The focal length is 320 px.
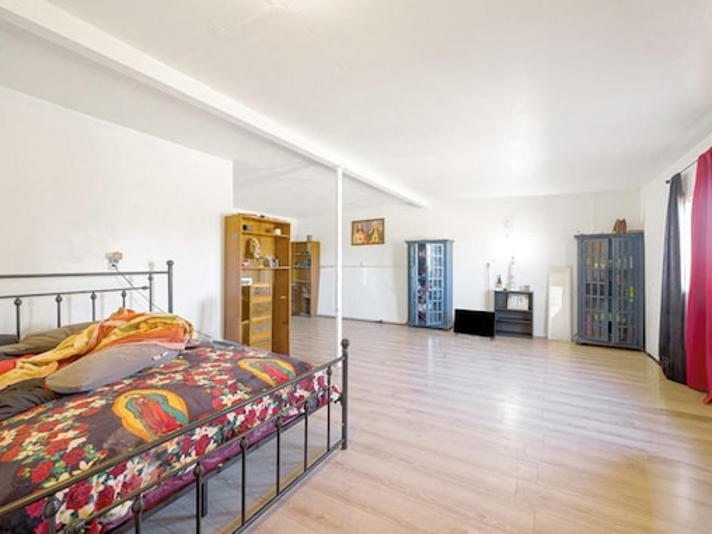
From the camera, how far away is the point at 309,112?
2746 mm

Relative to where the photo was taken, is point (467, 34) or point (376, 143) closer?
point (467, 34)

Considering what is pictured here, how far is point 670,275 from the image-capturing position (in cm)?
326

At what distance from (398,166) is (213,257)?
8.31 ft

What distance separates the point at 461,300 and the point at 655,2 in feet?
17.1

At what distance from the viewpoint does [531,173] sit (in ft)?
13.5

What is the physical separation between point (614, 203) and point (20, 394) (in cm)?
679

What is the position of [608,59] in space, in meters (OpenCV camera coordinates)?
(1.53, -1.25, 1.78)

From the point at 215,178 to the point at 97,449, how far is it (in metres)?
3.27

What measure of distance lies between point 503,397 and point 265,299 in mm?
3041

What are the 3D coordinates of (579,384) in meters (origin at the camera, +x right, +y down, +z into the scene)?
(2.43, 1.27, 3.20)

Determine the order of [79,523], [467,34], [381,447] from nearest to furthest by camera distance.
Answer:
[79,523] < [467,34] < [381,447]

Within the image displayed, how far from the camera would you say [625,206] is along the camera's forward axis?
4.74 m

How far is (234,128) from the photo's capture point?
125 inches

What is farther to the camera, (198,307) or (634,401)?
(198,307)

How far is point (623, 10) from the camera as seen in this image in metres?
1.43

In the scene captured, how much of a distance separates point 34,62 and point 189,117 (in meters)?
0.91

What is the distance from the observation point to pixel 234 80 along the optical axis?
2.31 metres

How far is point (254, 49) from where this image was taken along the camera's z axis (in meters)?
1.98

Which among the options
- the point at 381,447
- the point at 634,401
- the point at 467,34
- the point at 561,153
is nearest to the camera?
the point at 467,34

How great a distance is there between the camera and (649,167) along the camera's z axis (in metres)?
3.66

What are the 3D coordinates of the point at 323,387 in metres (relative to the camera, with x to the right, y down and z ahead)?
(-0.20, 0.83, 2.24)

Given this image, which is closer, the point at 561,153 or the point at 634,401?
the point at 634,401
